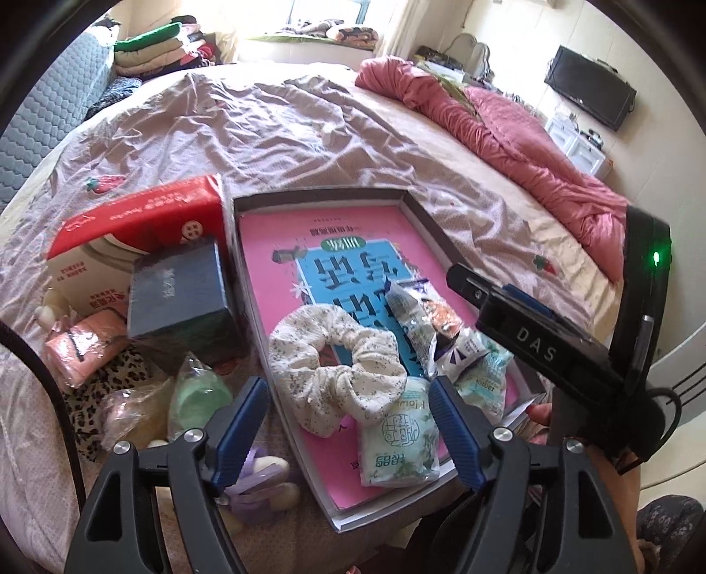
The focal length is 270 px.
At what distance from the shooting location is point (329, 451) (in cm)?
16.9

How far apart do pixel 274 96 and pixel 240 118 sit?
216mm

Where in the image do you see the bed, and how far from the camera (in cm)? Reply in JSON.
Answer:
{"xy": [274, 128], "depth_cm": 43.5}

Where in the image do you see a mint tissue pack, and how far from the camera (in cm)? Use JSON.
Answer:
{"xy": [397, 446], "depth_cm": 15.4}

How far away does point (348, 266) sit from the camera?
27.1cm

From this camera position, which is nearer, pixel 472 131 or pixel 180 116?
pixel 180 116

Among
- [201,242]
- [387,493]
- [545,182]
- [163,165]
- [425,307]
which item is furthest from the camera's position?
[545,182]

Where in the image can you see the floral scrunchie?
(336, 362)

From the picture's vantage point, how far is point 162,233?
0.543 ft

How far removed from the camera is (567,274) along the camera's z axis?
0.412m

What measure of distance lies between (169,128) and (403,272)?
0.551 meters

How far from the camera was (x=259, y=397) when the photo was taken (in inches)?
4.07

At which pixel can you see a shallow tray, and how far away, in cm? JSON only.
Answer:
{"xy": [441, 234], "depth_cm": 30.2}

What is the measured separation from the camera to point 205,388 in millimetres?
139

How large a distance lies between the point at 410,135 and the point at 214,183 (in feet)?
1.983

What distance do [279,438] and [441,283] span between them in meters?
0.228

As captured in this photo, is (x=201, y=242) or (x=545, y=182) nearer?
(x=201, y=242)

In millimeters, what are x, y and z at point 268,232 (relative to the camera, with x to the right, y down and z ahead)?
(-86, -80, 266)

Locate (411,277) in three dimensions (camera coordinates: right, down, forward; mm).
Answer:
(65, -33, 283)

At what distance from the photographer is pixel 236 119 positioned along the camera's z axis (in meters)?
0.434

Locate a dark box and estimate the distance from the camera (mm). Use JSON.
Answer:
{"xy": [177, 296], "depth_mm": 151}

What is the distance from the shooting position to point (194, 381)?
0.450 ft

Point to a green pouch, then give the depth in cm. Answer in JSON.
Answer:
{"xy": [199, 393], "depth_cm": 13.7}
